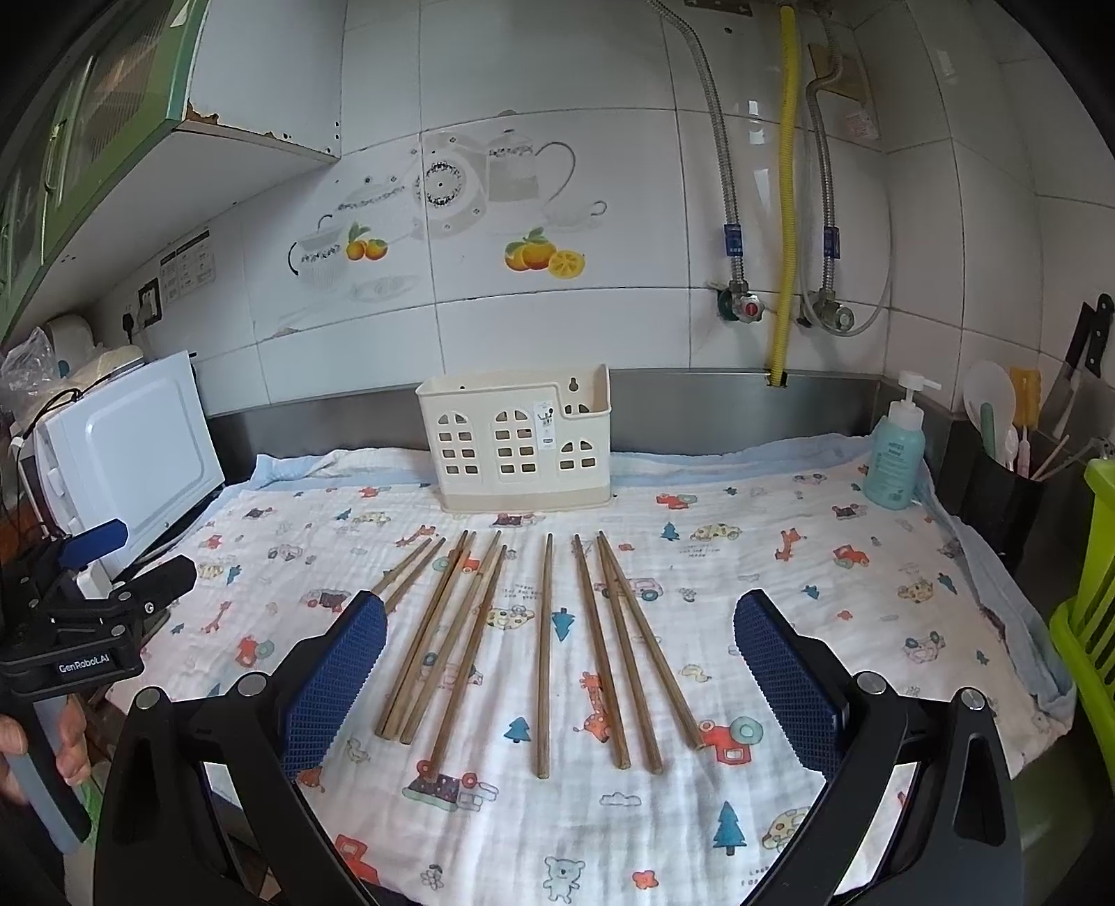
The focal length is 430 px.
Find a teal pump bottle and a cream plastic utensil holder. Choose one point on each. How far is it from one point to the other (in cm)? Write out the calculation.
Teal pump bottle: at (900, 438), depth ≈ 37.1 cm
Cream plastic utensil holder: at (516, 442), depth ≈ 42.8 cm
Offset across the image ≈ 42.9 cm
Depth offset = 42.8 − 37.1 = 5.7 cm
Straight-line distance = √(offset across the image² + depth offset²) = √(42.9² + 5.7²) = 43.3 cm
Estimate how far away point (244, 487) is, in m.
0.564
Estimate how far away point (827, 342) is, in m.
0.500
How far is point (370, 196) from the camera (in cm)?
45.2
